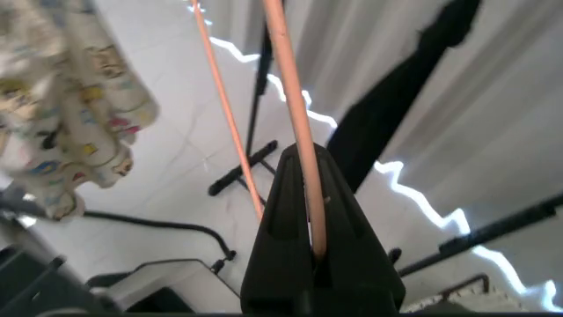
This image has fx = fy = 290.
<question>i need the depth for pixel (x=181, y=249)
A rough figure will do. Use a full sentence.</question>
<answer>The camera sees pixel (x=181, y=249) at a depth of 106 cm.</answer>
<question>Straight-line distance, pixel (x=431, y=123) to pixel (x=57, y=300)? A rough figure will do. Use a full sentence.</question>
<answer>Going straight from pixel (x=431, y=123) to pixel (x=57, y=300) covers 120 cm.</answer>
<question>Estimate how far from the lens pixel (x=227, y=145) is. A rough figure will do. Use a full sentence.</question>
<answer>From the viewpoint of this photo, pixel (x=227, y=145) is 134 cm away.</answer>
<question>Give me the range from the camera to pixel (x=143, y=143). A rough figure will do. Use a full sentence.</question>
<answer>The distance from the camera to pixel (x=143, y=143) is 126 cm.</answer>
